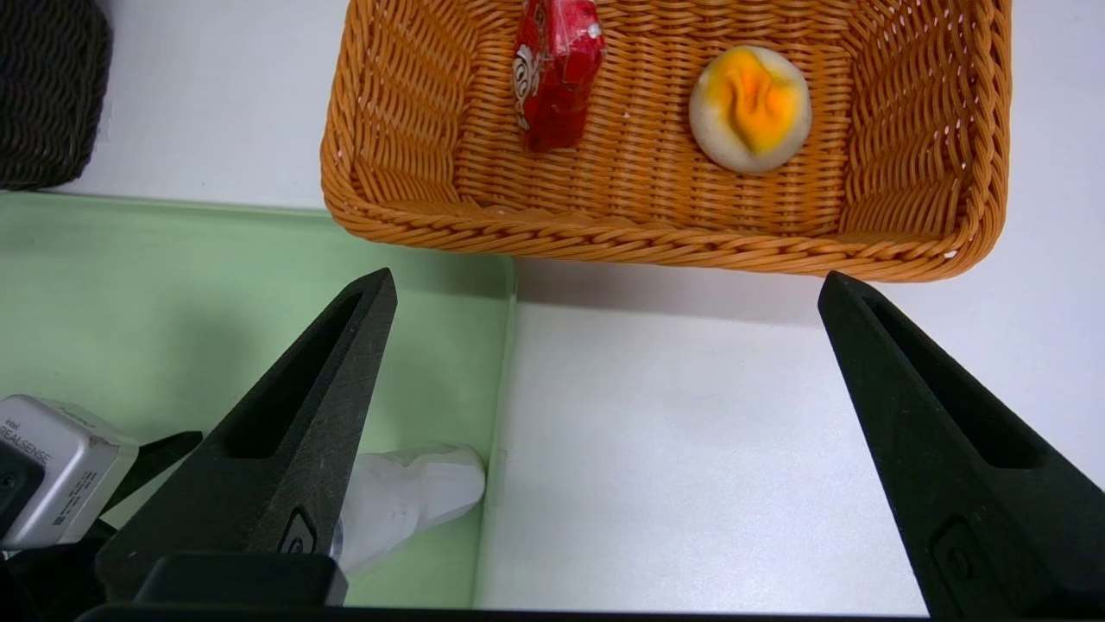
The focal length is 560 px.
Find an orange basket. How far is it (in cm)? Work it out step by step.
Location: (656, 246)
Opposite edges: (321, 141), (1010, 141)
Size in the image = 1010 - 321 = 689 px
True size ≈ 29.6 cm
Distance from the camera = focal length · true size / size in the image = 560 · 29.6 / 689 = 24.1 cm
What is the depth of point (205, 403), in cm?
34.2
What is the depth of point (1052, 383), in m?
0.287
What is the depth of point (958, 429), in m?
0.076
